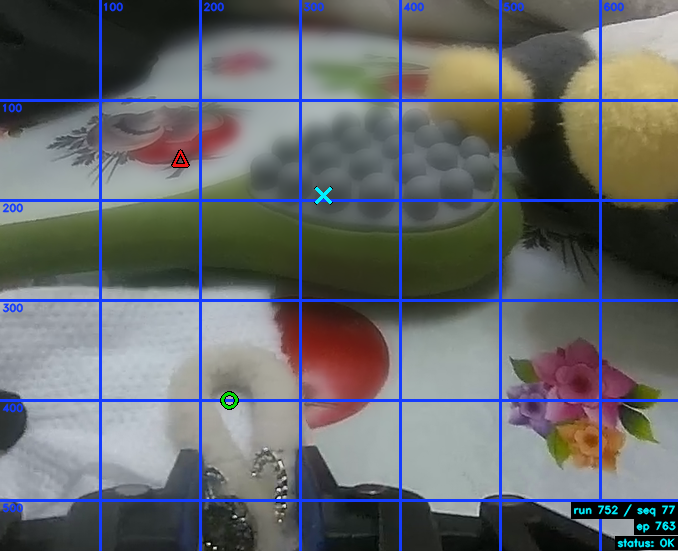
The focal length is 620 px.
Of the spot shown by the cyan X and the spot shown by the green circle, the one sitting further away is the spot shown by the cyan X.
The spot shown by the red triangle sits 0.331 m from the camera.
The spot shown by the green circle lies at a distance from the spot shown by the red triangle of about 0.202 m.
